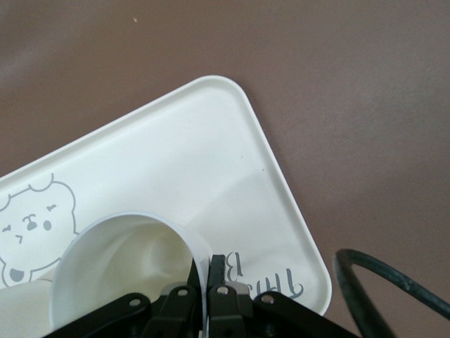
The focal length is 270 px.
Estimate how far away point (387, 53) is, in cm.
23.0
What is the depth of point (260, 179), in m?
0.235
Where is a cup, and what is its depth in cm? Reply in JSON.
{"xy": [129, 253], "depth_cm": 18.2}
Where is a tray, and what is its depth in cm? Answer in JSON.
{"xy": [188, 158], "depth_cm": 24.4}
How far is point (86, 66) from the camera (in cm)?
26.4
